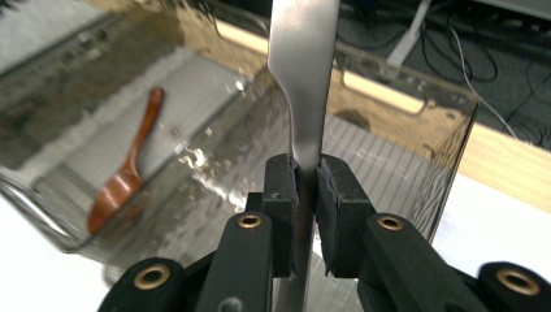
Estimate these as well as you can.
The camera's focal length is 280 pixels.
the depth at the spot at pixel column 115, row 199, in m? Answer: ~0.247m
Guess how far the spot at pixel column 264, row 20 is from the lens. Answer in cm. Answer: ~29.4cm
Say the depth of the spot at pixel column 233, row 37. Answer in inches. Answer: ~13.3in
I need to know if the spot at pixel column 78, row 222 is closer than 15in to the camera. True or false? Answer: True
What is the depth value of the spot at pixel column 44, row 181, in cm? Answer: ~27.9cm
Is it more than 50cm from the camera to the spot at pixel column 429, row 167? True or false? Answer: False
